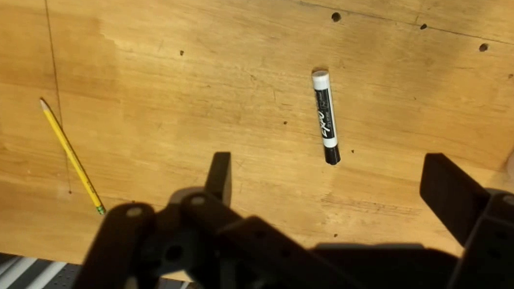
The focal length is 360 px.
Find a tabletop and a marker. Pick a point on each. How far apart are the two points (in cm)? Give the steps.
Tabletop: pixel (239, 26), depth ≈ 37.2 cm
Marker: pixel (325, 118), depth ≈ 39.7 cm
Offset across the image ≈ 13.5 cm
Depth offset = 39.7 - 37.2 = 2.5 cm
Straight-line distance = √(offset across the image² + depth offset²) = √(13.5² + 2.5²) = 13.7 cm
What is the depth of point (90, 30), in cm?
38.4
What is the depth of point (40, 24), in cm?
38.3
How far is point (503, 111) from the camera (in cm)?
40.2
